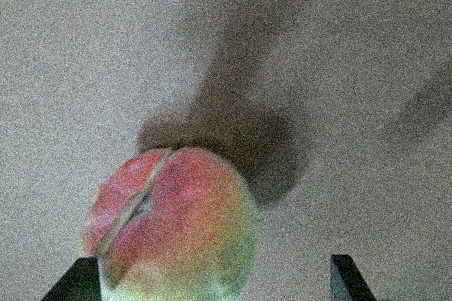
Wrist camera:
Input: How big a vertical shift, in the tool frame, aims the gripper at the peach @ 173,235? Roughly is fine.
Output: 2 centimeters up in the wrist view.
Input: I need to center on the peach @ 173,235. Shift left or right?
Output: left
